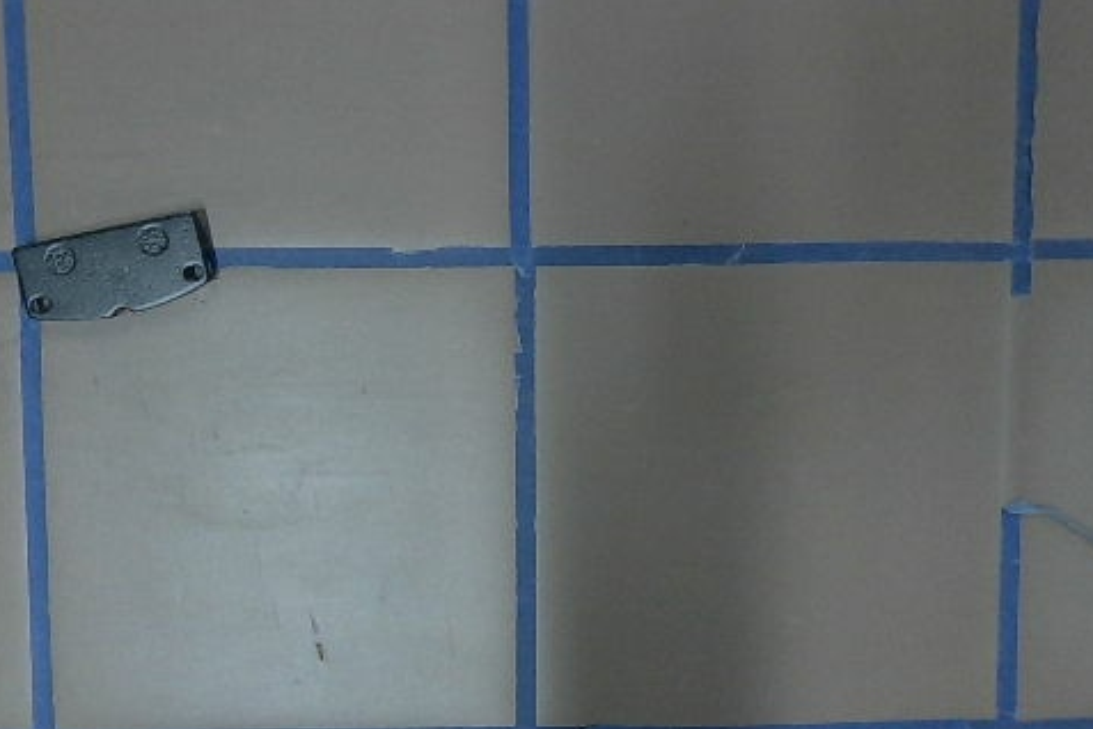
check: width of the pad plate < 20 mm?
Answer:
No.
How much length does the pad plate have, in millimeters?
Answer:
End to end, the pad plate spans about 93 mm.
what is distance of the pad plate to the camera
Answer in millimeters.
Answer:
From where the picture was taken, the pad plate is about 505 mm away.
